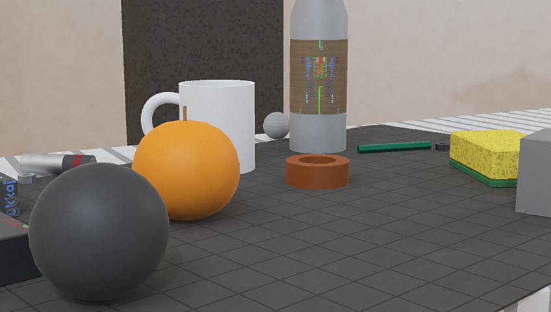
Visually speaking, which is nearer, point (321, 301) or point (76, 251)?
point (76, 251)

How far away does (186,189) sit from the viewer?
0.450 metres

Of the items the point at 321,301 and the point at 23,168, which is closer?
the point at 321,301

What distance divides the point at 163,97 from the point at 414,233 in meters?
0.284

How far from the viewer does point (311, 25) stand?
0.695 metres

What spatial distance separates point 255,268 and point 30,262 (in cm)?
12.1

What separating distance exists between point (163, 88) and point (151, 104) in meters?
1.405

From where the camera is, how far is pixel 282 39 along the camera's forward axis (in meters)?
2.181

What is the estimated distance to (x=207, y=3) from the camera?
2042 millimetres

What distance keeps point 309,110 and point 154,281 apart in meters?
0.372

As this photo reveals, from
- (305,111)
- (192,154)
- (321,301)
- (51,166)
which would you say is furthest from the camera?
(305,111)

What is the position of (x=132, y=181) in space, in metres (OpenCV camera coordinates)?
(-0.068, 0.012, 0.333)

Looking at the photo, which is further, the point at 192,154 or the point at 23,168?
the point at 23,168

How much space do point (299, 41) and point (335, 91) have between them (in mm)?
62

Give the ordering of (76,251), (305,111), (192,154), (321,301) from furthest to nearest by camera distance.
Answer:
(305,111)
(192,154)
(321,301)
(76,251)

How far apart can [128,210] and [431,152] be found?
1.524 feet

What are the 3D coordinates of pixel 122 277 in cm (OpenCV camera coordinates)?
(-7.0, 5.6, 32.4)

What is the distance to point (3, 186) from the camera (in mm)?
482

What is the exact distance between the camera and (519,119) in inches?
38.14

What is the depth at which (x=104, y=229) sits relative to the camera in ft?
1.031

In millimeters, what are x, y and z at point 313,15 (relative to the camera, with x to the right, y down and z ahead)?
(37, -139, 693)

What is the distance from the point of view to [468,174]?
617mm

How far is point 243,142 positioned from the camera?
24.54 inches
